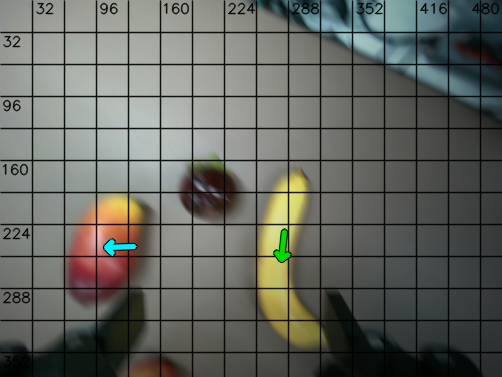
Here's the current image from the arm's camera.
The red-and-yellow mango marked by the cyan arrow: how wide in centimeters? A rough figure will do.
In reality, the red-and-yellow mango marked by the cyan arrow is 7 centimetres wide.

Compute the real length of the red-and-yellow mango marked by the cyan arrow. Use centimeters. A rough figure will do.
Based on the photo, the length of the red-and-yellow mango marked by the cyan arrow is estimated at 12 centimetres.

